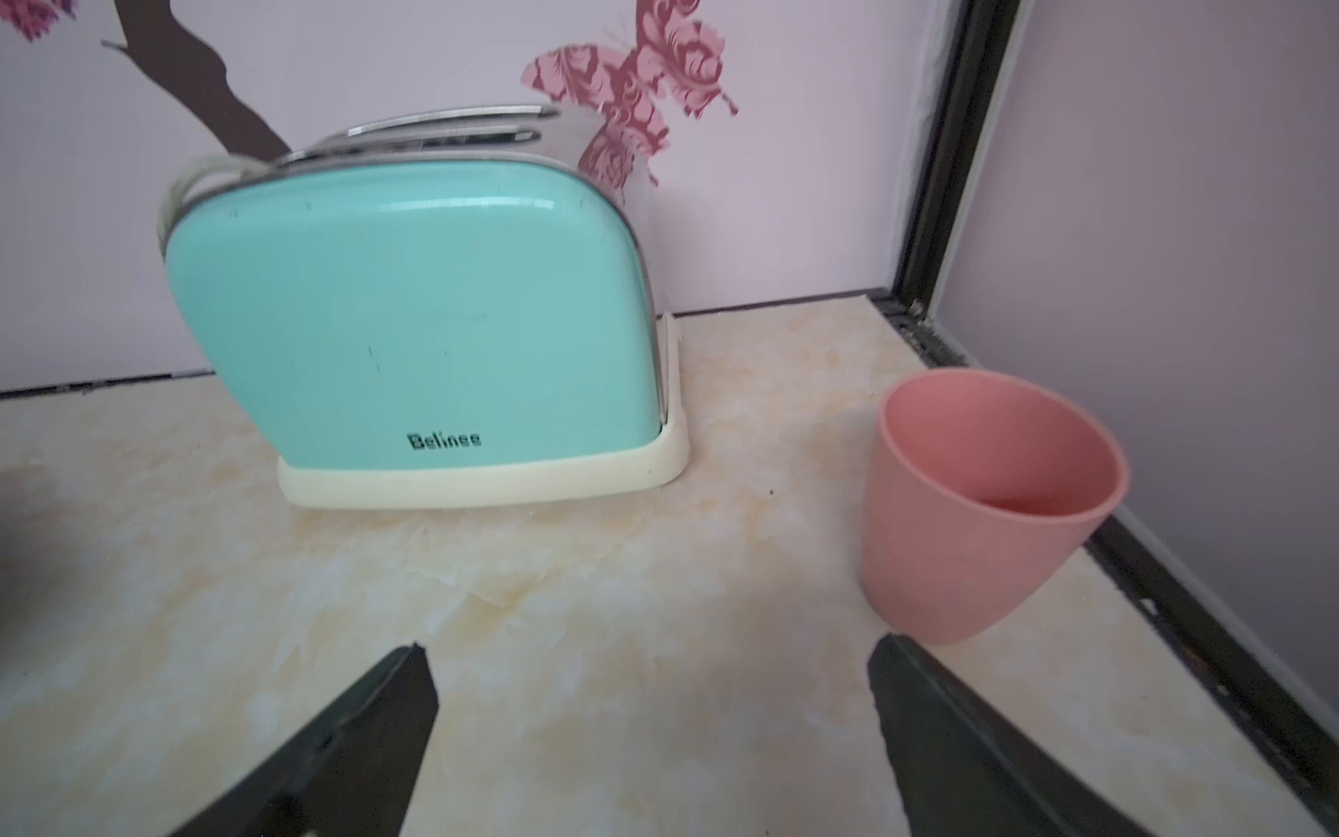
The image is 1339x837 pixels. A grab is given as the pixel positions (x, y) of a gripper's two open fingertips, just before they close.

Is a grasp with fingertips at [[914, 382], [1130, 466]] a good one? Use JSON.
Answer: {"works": false, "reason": "slips"}

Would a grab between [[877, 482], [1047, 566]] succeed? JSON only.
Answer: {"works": false, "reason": "too_narrow"}

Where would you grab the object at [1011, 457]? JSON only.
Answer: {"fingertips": [[863, 437], [1104, 541]]}

